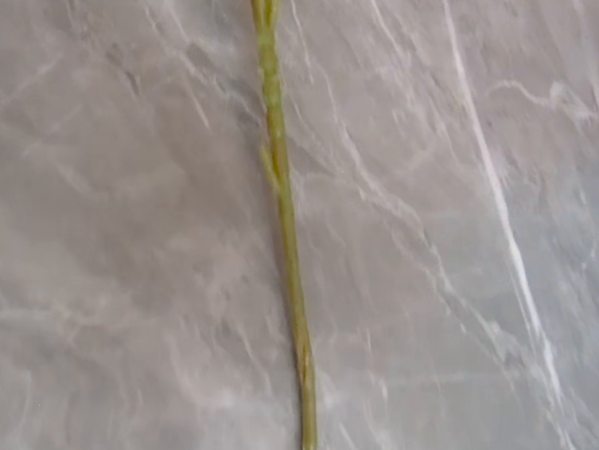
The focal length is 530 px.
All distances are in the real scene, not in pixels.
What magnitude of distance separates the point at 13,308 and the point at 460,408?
0.509 feet

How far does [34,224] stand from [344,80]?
118 millimetres

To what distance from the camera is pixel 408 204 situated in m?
0.205

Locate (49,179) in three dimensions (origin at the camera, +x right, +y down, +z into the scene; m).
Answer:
(-0.075, -0.012, 0.154)

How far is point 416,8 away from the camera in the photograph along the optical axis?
223mm

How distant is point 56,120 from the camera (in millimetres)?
158

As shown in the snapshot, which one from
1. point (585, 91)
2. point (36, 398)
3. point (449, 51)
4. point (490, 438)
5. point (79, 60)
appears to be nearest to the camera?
point (36, 398)

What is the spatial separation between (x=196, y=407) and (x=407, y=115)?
12.7 cm

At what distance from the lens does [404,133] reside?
20.9 cm

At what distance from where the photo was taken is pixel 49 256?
0.149m

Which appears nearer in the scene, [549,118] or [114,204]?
[114,204]

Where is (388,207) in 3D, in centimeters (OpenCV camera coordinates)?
(3.1, -0.5, 20.1)

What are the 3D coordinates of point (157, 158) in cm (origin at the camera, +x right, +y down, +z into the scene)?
(-4.6, -1.9, 16.8)

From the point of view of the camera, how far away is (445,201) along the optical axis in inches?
8.33

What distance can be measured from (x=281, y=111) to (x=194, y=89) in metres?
0.030

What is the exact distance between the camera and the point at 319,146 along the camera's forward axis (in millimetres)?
193

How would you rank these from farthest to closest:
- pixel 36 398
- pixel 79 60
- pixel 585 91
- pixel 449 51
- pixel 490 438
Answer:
1. pixel 585 91
2. pixel 449 51
3. pixel 490 438
4. pixel 79 60
5. pixel 36 398

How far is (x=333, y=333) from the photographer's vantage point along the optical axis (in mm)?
182

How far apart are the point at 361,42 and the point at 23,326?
150 millimetres

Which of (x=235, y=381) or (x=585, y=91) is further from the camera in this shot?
(x=585, y=91)

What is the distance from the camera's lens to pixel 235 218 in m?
0.175

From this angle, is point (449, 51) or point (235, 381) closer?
point (235, 381)
